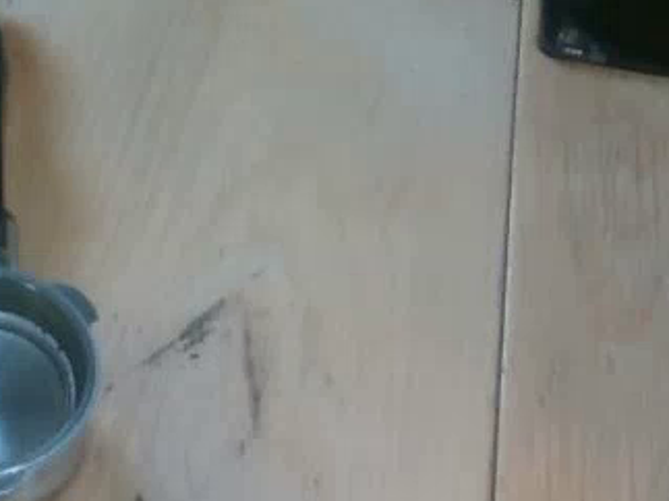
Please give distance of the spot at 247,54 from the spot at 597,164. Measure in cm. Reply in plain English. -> It comes to 12.5cm.
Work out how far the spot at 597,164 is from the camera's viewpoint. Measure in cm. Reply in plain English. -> Roughly 43.2cm from the viewpoint.
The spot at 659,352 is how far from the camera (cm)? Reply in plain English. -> The camera is 38.9cm from the spot at 659,352.
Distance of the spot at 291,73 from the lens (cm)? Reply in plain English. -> 43.6cm or so.
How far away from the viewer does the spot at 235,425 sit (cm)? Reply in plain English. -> It's 35.3cm away.
